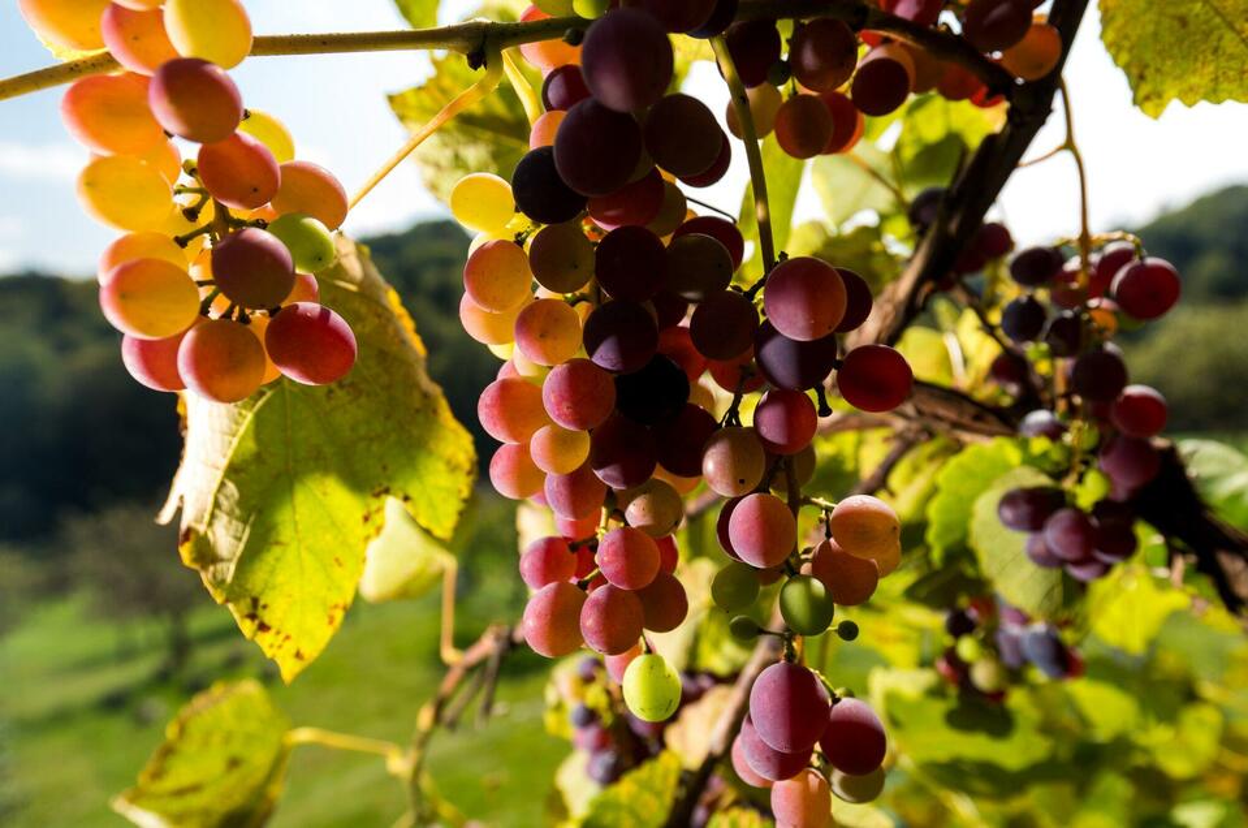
The segment joining the grape located at (111, 115) and the yellow grape located at (150, 298) has a length of 0.03 m.
The z-distance from the camera to the grape located at (111, 115) is 0.18 m.
